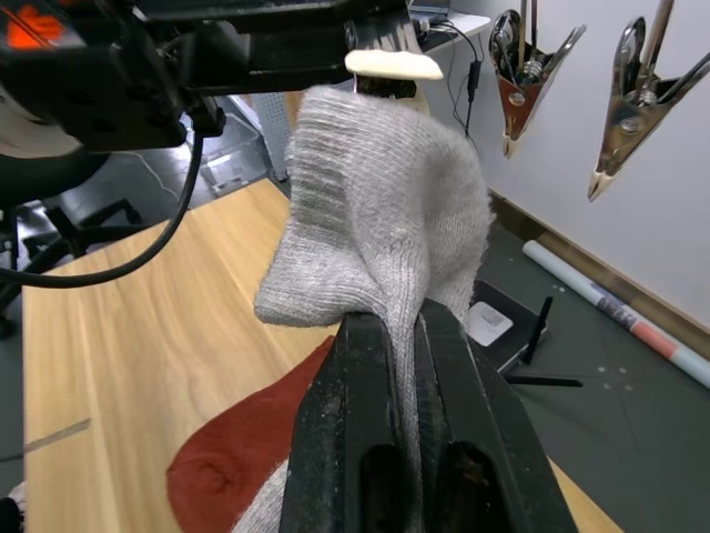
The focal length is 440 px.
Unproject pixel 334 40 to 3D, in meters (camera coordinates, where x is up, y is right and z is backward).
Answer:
(0.068, -0.006, -0.130)

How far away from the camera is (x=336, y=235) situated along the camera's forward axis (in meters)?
0.10

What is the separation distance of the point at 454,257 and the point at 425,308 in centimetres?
2.2

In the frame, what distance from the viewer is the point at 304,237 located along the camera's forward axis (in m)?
0.10

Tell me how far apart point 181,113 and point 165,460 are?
0.25 meters

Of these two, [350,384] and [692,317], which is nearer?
[350,384]

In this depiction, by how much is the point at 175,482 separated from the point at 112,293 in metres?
0.24

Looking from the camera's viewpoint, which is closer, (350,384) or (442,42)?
(350,384)

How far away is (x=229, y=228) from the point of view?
0.48m

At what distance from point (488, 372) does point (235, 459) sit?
0.811ft

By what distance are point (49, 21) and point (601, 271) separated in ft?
4.13

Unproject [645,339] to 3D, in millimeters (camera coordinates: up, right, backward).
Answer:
(-182, 703, -1027)

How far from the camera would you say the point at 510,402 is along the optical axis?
0.06 meters

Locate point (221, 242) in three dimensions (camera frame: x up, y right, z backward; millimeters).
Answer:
(23, -143, -465)

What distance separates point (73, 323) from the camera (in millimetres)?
406

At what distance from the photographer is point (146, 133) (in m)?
0.13

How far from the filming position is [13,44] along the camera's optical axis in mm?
102

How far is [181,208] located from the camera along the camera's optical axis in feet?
0.70

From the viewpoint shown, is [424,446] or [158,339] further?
[158,339]

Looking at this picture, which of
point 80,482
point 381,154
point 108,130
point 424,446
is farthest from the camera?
point 80,482

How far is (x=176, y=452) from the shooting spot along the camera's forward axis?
0.29m

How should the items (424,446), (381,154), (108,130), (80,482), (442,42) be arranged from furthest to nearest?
1. (442,42)
2. (80,482)
3. (108,130)
4. (381,154)
5. (424,446)

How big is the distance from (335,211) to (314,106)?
2.3 cm
